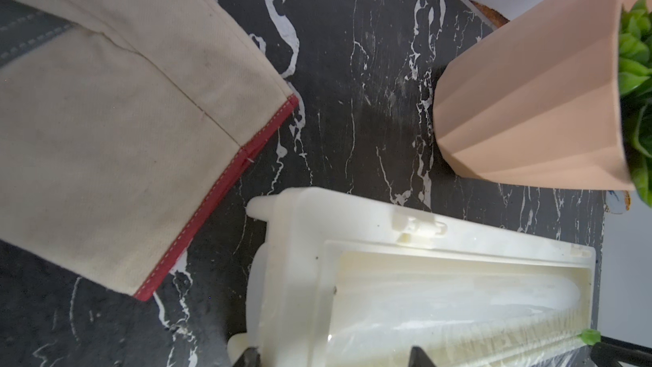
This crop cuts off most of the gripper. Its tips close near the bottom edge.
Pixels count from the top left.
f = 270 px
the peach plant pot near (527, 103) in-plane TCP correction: Right by 4.7 in; up by 2.7 in.
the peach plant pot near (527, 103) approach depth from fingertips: 4.5 in.
